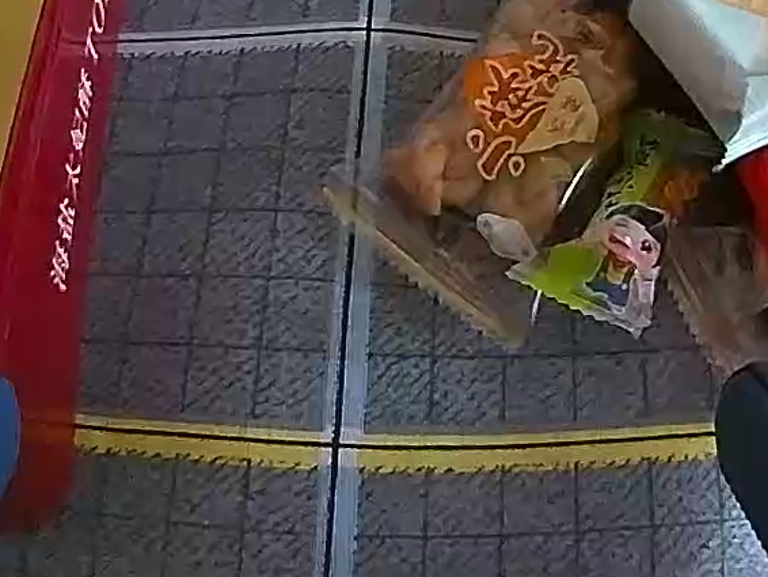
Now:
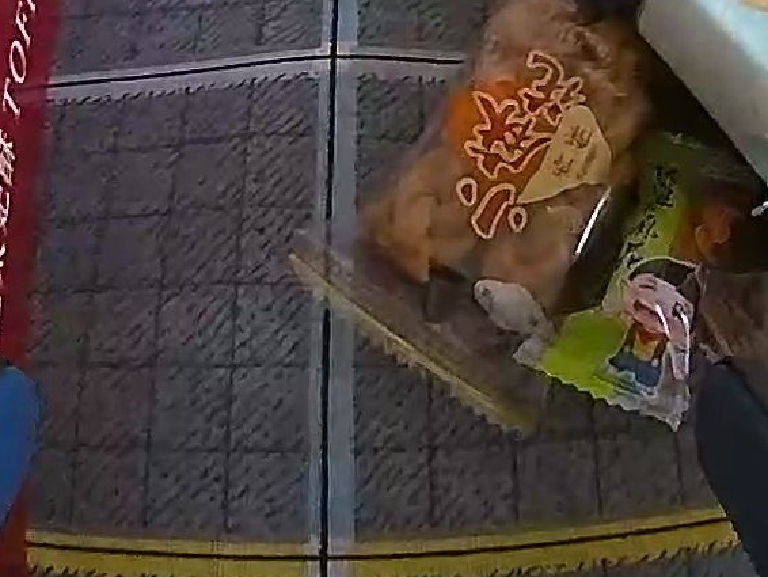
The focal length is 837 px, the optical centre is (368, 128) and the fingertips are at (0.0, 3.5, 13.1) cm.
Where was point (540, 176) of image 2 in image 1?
[537, 132]
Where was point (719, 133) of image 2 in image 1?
[693, 108]
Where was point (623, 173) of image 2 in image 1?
[609, 137]
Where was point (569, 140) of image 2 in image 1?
[563, 105]
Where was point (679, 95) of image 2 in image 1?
[660, 75]
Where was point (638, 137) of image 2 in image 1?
[624, 109]
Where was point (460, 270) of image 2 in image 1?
[466, 209]
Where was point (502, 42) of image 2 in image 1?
[512, 25]
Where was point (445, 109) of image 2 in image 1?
[461, 75]
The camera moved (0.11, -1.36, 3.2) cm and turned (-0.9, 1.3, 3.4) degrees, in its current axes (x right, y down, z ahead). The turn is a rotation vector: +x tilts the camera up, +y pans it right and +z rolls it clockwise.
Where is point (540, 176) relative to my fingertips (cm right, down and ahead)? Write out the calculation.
Same point in image 1: (537, 132)
Lens distortion: small
Without the rotation = (537, 132) rotated by (0.9, -1.3, -3.4) degrees = (517, 109)
Disparity in y = 109 - 176 = -67 px
Pixels from centre = 109 - 128 = -19 px
Depth = (focal length × move down - pixels from centre × move ahead) / disparity = (837 × (-1.36) - (-19) × 3.2) / (-67) = (-1138.32 - (-60.8)) / (-67) = -1077.52 / (-67) = 16.1 cm
Right of the camera = (x - centre x) × depth / focal length = (540 - 368) × 16.1 / 837 = 3.3 cm
Down from the camera = (y - centre y) × depth / focal length = (176 - 128) × 16.1 / 837 = 0.9 cm
From the fingertips = (right, down, depth) - fingertips = (3.3, 0.9, 16.1) - (0.0, 3.5, 13.1) = (3.3, -2.6, 3.0) cm
Would the fingertips close on that exact spot? no
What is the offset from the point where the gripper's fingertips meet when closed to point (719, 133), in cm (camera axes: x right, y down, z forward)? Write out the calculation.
Same point in image 1: (693, 108)
Lens distortion: large, but it has little effect on this depth
Without the rotation = (693, 108) rotated by (0.9, -1.3, -3.4) degrees = (669, 77)
Disparity in y = 77 - 133 = -56 px
Pixels from centre = 77 - 128 = -51 px
Depth = (focal length × move down - pixels from centre × move ahead) / disparity = (837 × (-1.36) - (-51) × 3.2) / (-56) = (-1138.32 - (-163.2)) / (-56) = -975.12 / (-56) = 17.4 cm
Right of the camera ≈ 7.8 cm
Down from the camera ≈ 0.1 cm
From the fingertips = (right, down, depth) - fingertips = (7.8, 0.1, 17.4) - (0.0, 3.5, 13.1) = (7.8, -3.4, 4.3) cm
Would the fingertips close on that exact spot? no
